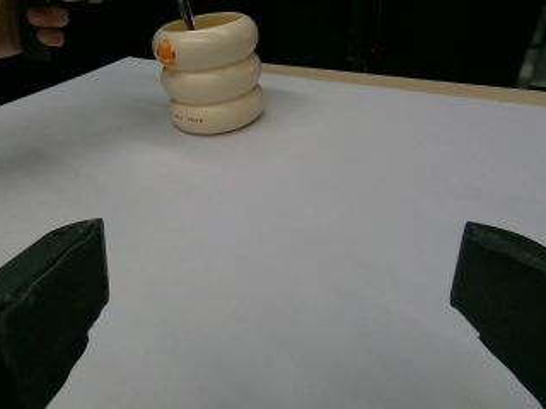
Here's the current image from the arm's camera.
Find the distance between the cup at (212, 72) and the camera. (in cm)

33.6

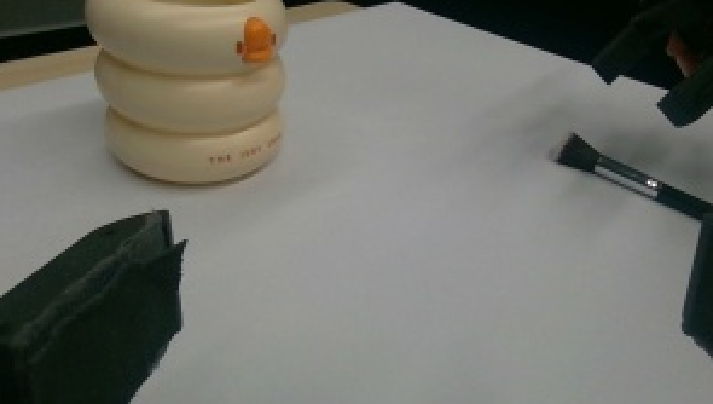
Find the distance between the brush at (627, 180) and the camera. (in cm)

36.6

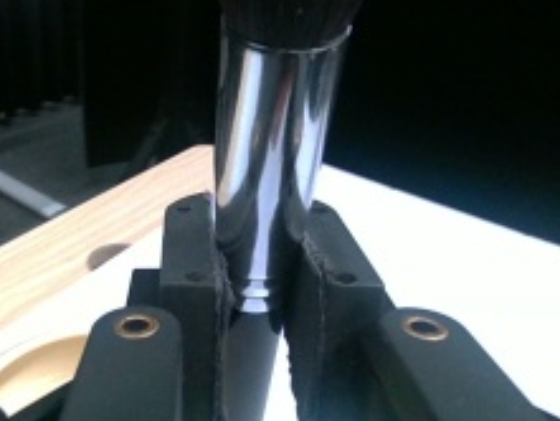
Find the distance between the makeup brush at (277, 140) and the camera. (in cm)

7.5

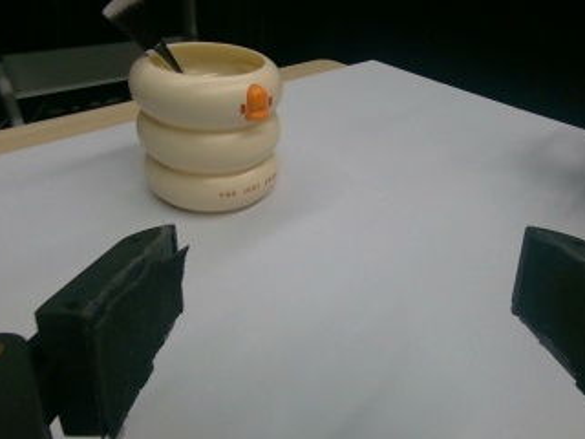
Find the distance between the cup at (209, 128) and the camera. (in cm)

25.4

